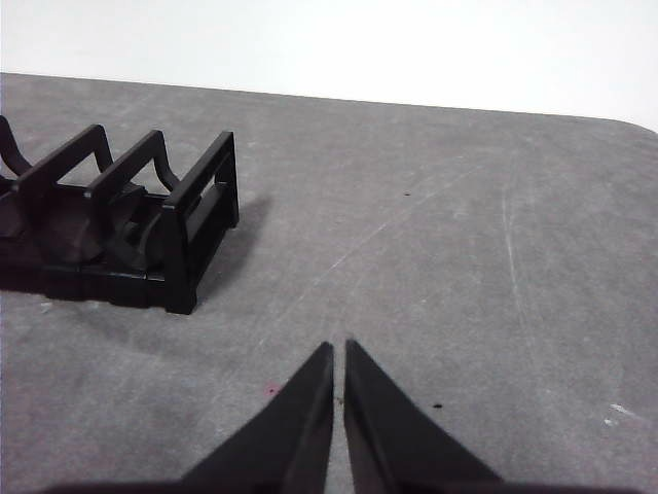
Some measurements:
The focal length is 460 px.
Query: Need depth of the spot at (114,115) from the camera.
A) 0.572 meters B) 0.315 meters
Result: A) 0.572 meters
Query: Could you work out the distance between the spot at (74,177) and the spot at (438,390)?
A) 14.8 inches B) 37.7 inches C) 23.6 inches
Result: A) 14.8 inches
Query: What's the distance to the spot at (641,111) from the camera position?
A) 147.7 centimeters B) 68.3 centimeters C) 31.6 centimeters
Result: B) 68.3 centimeters
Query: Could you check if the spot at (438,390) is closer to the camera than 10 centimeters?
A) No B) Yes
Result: A) No
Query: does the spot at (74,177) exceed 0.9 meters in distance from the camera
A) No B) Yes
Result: A) No
